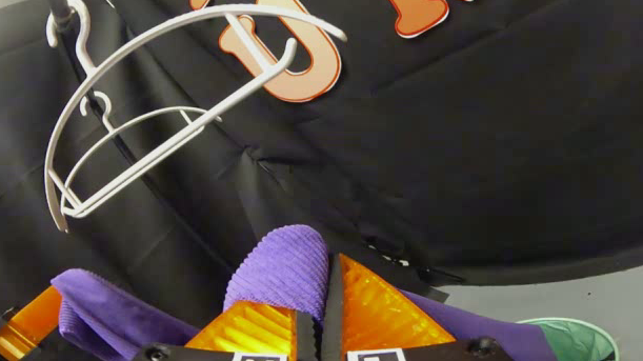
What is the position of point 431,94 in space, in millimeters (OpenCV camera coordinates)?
(256, -215, 715)

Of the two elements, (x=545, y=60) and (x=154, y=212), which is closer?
(x=545, y=60)

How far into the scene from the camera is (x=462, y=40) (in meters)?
0.585

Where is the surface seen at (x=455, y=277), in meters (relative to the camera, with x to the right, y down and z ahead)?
(0.587, 0.516, 1.373)

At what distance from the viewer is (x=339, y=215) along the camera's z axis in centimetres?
120.7

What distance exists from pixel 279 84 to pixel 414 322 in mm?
866

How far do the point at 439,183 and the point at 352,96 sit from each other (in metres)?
0.389

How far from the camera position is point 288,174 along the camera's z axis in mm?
1128

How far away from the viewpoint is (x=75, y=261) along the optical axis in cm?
80.6

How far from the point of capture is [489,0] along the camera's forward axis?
1.629 ft

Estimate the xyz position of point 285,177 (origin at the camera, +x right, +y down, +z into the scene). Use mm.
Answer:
(-119, -10, 1122)

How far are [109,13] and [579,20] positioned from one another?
1455 millimetres

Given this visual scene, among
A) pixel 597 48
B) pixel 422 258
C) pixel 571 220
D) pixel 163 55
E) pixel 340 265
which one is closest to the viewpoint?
pixel 340 265

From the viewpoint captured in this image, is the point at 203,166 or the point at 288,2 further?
the point at 203,166

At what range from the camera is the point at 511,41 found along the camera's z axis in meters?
0.540

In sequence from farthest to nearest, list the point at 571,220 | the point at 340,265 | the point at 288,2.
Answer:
1. the point at 571,220
2. the point at 288,2
3. the point at 340,265

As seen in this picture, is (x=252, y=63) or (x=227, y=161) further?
(x=227, y=161)

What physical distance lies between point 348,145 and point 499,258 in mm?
786

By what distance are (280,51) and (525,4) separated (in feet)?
1.971

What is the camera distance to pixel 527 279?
46.78 inches

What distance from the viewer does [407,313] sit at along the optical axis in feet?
0.337

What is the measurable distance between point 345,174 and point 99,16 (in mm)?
1111

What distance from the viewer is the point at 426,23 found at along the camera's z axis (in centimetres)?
58.7
